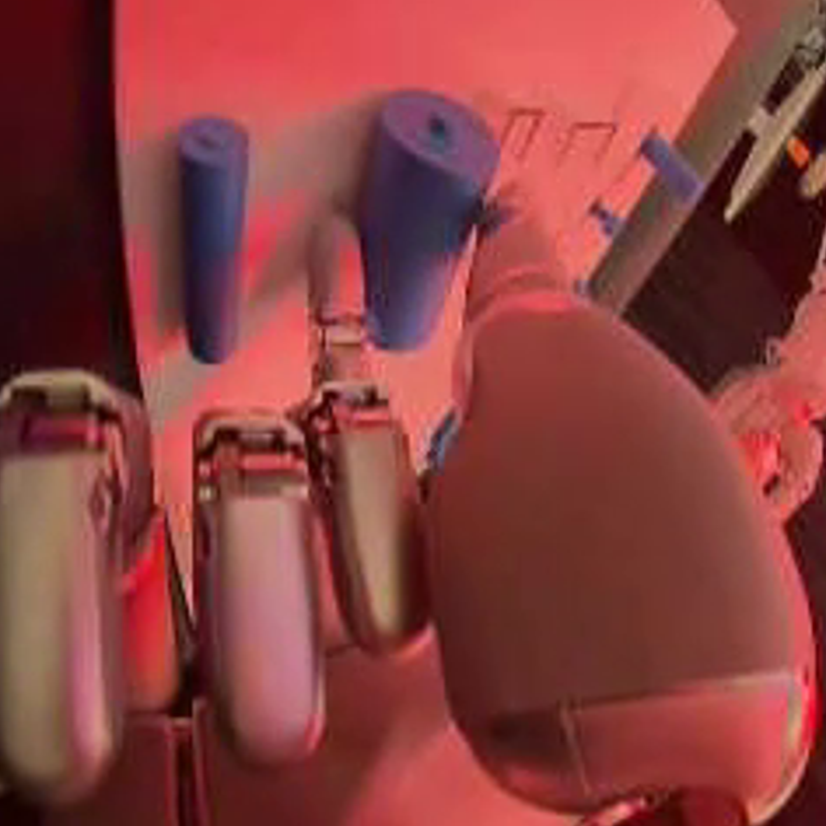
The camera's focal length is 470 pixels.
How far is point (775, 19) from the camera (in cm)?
35.1
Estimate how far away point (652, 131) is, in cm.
26.9
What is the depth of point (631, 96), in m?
0.22
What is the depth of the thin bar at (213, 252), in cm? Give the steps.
True span ≈ 4.8 cm
Endpoints: (213, 117), (213, 362)
Apparent span = 362 - 117 = 245 px
Depth = focal length × true span / apparent span = 470 × 4.8 / 245 = 9.2 cm
